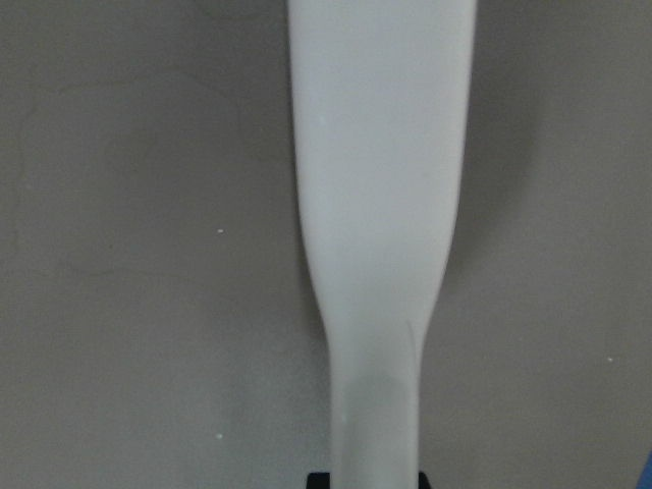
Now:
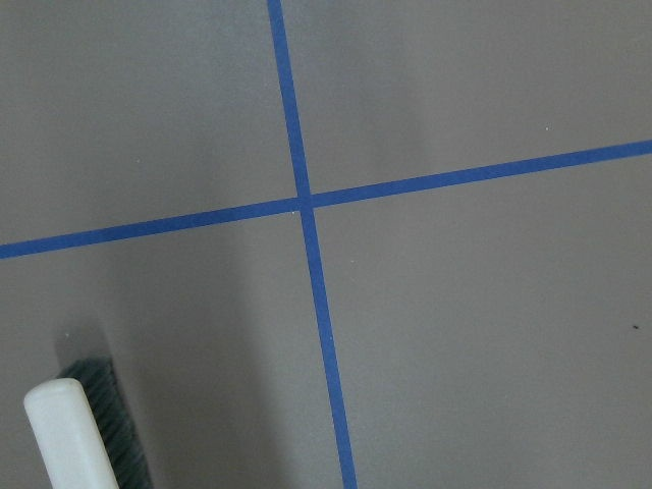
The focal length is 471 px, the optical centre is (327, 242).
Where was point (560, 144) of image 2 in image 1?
out of view
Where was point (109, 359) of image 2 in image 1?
out of view
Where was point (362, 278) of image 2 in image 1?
out of view
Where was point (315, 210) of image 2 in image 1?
out of view
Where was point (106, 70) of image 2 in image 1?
out of view
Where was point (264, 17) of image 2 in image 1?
out of view
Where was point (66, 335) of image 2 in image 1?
out of view
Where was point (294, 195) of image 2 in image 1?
out of view
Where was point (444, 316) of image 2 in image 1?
out of view
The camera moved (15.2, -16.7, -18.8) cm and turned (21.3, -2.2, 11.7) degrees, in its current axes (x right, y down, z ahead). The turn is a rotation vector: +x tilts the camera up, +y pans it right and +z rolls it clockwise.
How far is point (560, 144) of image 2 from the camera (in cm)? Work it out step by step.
In image 1: out of view, so can't triangulate
Depth by eye ≈ 35.2 cm
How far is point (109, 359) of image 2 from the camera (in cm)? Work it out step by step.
In image 1: out of view, so can't triangulate
Depth by eye ≈ 35.2 cm
